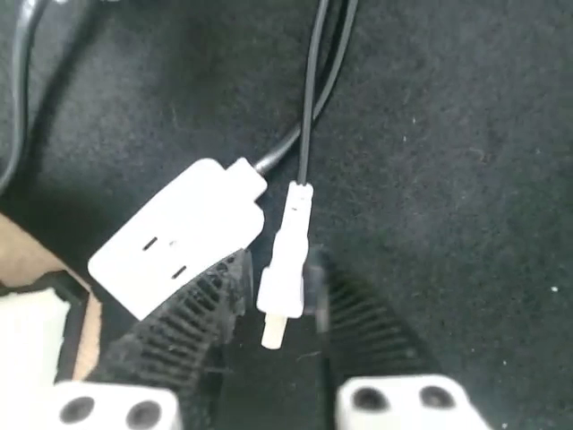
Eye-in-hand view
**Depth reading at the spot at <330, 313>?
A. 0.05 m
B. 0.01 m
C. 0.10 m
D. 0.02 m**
C

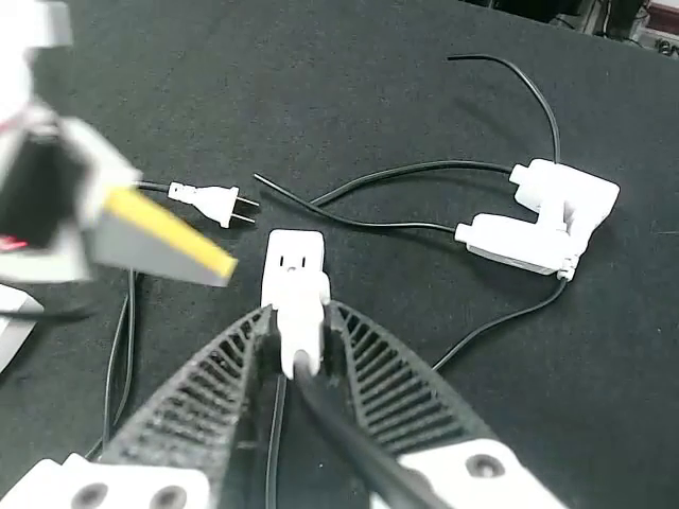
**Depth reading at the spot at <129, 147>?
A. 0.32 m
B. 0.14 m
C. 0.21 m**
A

